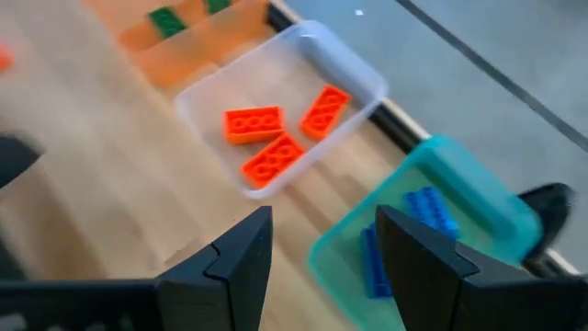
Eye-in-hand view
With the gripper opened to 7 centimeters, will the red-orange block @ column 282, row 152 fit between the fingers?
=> Yes.
